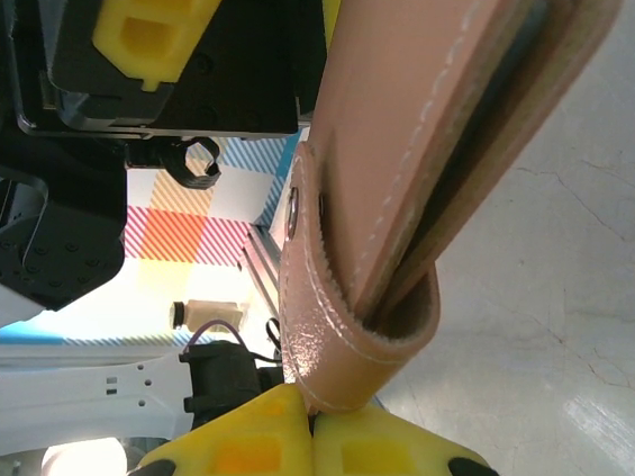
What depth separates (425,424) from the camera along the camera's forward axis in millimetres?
347

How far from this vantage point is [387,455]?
0.233 ft

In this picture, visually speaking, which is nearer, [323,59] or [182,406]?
[323,59]

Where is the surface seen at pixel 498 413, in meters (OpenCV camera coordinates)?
(0.120, 0.116, 0.293)

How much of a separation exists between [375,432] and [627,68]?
0.902 feet

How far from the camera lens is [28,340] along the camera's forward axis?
637 millimetres

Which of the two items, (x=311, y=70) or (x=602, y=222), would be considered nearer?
(x=311, y=70)

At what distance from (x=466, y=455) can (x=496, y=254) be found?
26.7 cm

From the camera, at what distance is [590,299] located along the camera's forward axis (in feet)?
0.828

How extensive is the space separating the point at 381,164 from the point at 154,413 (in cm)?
37.7

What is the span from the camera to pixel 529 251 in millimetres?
289

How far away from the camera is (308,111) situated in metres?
0.140

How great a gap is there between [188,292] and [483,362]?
54.1cm

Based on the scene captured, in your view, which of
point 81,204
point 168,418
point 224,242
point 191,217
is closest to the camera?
point 81,204

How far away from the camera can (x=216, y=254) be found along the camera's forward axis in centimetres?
71.8

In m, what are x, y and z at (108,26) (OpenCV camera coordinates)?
(-0.037, -0.037, 0.077)

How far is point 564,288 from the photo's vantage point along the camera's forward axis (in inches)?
10.46

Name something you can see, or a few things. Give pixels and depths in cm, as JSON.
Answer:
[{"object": "small tan-brown leather card holder", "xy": [422, 165], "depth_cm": 5.1}]
